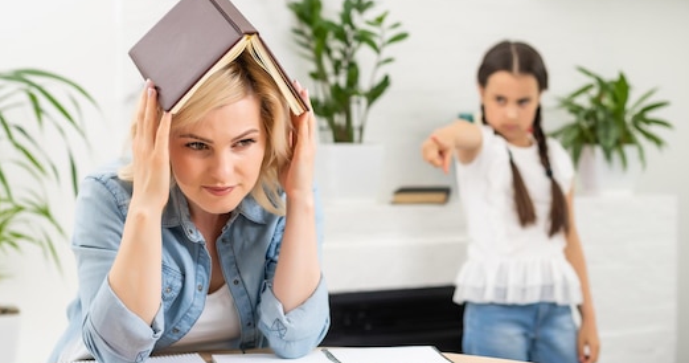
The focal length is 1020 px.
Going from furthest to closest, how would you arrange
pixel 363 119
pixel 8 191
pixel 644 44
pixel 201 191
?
pixel 644 44 → pixel 363 119 → pixel 8 191 → pixel 201 191

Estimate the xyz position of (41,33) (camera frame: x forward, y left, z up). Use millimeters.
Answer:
(2966, 884, 431)

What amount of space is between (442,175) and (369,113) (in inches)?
13.5

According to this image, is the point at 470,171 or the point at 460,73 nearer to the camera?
the point at 470,171

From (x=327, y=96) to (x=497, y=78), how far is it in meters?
0.68

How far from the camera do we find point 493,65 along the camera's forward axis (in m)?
2.76

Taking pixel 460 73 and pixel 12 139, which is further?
pixel 460 73

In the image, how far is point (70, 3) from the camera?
2.99m

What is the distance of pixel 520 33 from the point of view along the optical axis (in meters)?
3.59

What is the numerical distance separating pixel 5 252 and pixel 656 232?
2.15 meters

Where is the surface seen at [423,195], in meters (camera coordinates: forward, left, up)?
(3.28, -0.25, -0.04)

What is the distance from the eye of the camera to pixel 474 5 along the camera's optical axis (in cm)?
350

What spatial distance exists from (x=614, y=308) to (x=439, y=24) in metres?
1.14

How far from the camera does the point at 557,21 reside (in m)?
3.67

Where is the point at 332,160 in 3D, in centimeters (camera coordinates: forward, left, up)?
(312, 4, 6)

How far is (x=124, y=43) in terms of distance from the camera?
2.99 m

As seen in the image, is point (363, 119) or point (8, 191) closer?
point (8, 191)

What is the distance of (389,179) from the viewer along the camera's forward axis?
3.41 m

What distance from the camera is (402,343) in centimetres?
319

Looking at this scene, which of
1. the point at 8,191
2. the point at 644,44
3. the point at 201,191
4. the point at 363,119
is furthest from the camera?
the point at 644,44

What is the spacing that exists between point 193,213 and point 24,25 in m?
1.61

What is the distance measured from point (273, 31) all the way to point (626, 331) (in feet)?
5.21

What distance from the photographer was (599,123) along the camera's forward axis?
3424 mm
